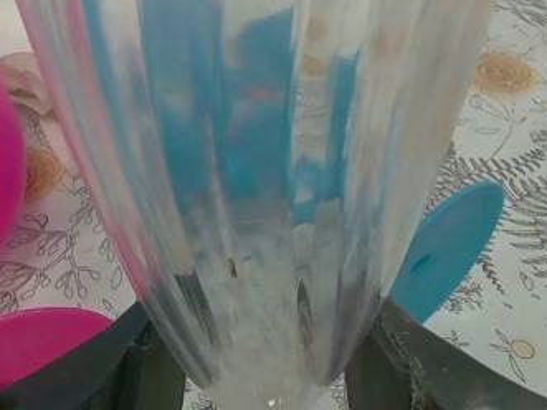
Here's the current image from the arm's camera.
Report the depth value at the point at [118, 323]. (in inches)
4.4 in, roughly.
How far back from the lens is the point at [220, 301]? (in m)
Depth: 0.095 m.
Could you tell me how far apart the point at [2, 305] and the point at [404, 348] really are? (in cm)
Around 19.6 cm, point to point.
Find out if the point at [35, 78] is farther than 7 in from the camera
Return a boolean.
True
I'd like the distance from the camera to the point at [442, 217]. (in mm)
Looks like 202 mm.
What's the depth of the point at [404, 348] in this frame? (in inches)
That's 3.9 in.
